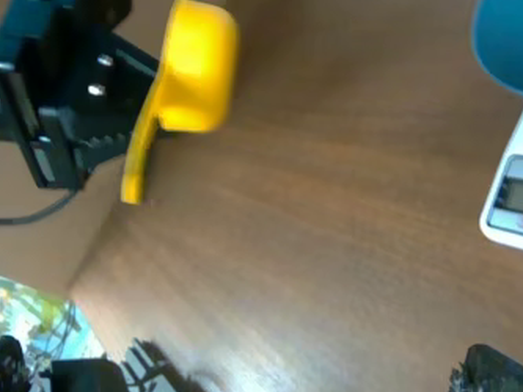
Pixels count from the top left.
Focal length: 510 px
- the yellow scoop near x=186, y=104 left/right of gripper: left
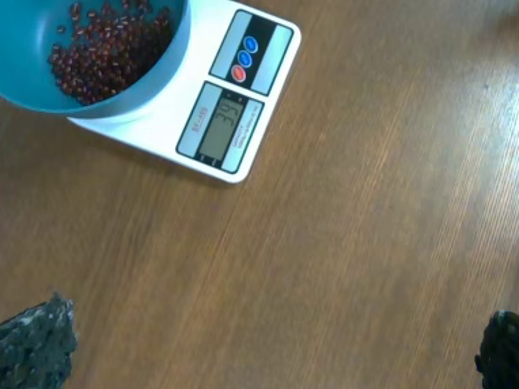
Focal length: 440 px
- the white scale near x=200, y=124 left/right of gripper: left
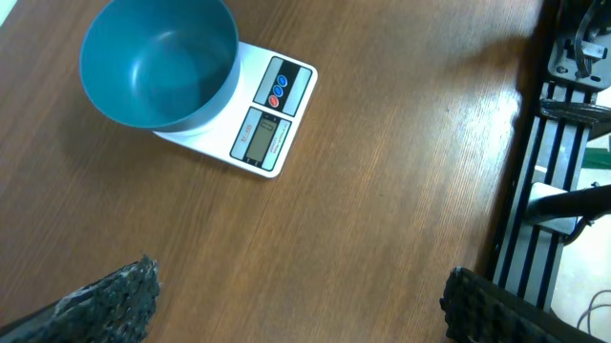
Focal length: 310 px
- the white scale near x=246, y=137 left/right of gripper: left
